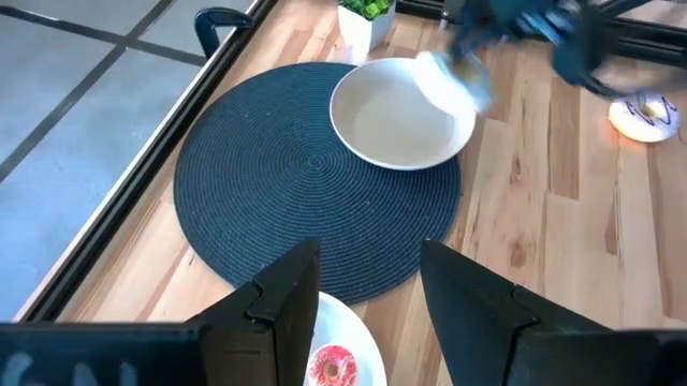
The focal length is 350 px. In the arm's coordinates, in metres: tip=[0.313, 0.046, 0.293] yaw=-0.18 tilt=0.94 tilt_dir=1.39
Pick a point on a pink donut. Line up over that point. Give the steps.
Pink donut: pixel (333, 360)
Where the gripper would land: (359, 373)
Gap right in the image ≈ -0.025 m
Gap up in the image ≈ 0.011 m
Image right, in the arm's axes = (cos(yaw), sin(yaw)) = (cos(-0.18), sin(-0.18)) = (0.984, -0.179)
Image up, in the arm's axes = (-sin(yaw), cos(yaw)) = (0.179, 0.984)
Move = gap right * image right + gap up * image up = -0.025 * (0.984, -0.179) + 0.011 * (0.179, 0.984) = (-0.023, 0.015) m
New position = tip + move = (0.313, 0.046) + (-0.023, 0.015) = (0.290, 0.061) m
Length of the move = sqrt((-0.023)^2 + 0.015^2) = 0.027 m
Lined up to begin with (within 0.02 m)? 0.027 >= 0.02, so no
